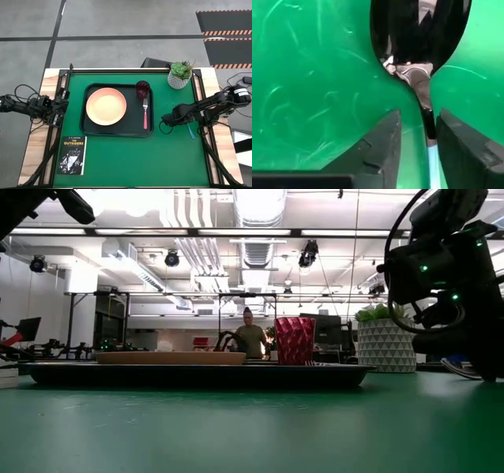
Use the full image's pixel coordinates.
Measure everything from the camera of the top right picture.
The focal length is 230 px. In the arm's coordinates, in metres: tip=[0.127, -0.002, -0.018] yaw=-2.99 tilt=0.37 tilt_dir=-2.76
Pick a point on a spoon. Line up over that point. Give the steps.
Spoon: pixel (421, 13)
Going straight down, the gripper lands at: (419, 119)
Error right in the image ≈ -0.001 m
Error up in the image ≈ 0.050 m
Image right, in the arm's axes = (cos(yaw), sin(yaw)) = (cos(-2.99), sin(-2.99)) = (-0.989, -0.151)
Image up, in the arm's axes = (-sin(yaw), cos(yaw)) = (0.151, -0.989)
Move = error right · image right + error up · image up = -0.001 · (-0.989, -0.151) + 0.050 · (0.151, -0.989) = (0.009, -0.049) m
Goal = tip + move = (0.127, -0.002) + (0.009, -0.049) = (0.136, -0.051) m
Distance to move = √(0.009² + (-0.049)²) = 0.050 m
Lined up before the move (within 0.02 m)? 0.050 ≥ 0.02, so no
